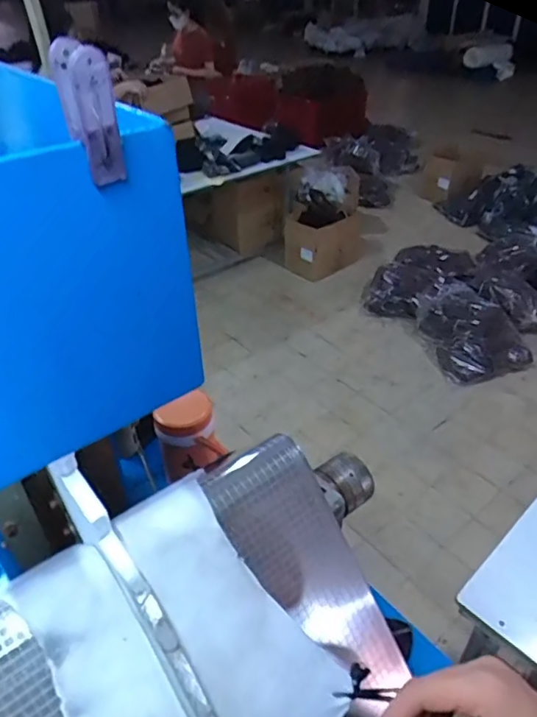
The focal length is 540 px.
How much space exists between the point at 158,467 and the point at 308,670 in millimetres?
510

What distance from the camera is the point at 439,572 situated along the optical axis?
210.7 centimetres

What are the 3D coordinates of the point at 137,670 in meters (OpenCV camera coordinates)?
(-0.126, 0.300, 0.517)

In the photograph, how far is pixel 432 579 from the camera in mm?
2079

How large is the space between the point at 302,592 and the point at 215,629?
0.119 meters

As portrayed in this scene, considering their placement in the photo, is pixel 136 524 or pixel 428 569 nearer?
pixel 136 524

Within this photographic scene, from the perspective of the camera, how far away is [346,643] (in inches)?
24.80

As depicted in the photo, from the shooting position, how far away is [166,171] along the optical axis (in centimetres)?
32.5

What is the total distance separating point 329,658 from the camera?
2.017 ft

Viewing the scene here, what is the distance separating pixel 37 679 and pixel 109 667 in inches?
2.49

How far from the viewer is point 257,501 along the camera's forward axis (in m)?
0.621

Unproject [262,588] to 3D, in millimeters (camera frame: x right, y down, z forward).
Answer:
(-7, 254, 593)

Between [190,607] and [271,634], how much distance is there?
0.102 metres

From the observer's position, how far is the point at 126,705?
50.9 cm

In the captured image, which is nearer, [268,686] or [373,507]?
[268,686]

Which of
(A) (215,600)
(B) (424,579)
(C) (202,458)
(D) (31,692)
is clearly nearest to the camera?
(D) (31,692)

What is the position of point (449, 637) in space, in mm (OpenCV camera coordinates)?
(667, 1024, 1974)

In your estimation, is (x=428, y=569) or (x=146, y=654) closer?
(x=146, y=654)

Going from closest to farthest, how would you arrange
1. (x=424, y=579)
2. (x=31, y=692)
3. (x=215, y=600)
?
(x=31, y=692) → (x=215, y=600) → (x=424, y=579)

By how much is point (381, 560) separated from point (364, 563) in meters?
0.081

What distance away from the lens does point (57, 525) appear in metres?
0.699

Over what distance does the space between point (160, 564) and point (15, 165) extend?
41.2cm

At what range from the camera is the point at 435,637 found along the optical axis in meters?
1.970
